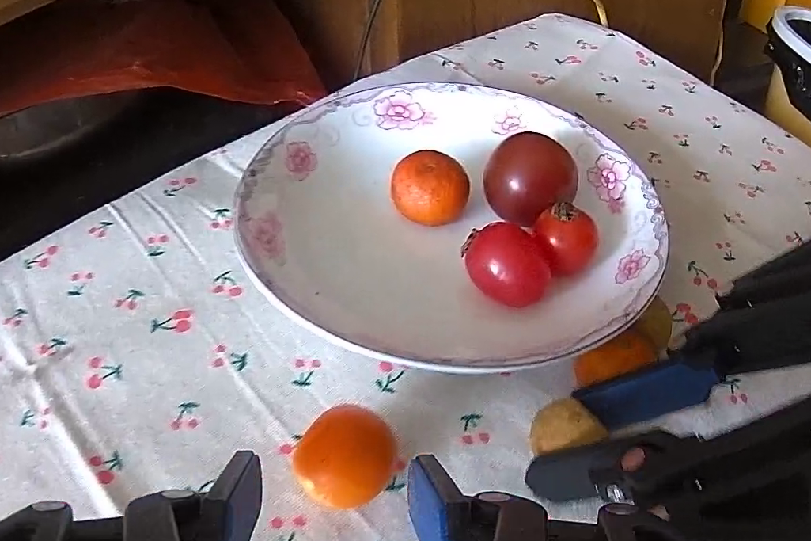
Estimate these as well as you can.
I want to know how far the plate seen at <377, 282> is from the orange seen at <430, 181>.
A) 2.4cm
B) 4.9cm
B) 4.9cm
How wide is the orange seen at <430, 181>, so I know how far to open the claw?
A) 23.4cm
B) 12.3cm
C) 3.4cm
D) 6.5cm
C) 3.4cm
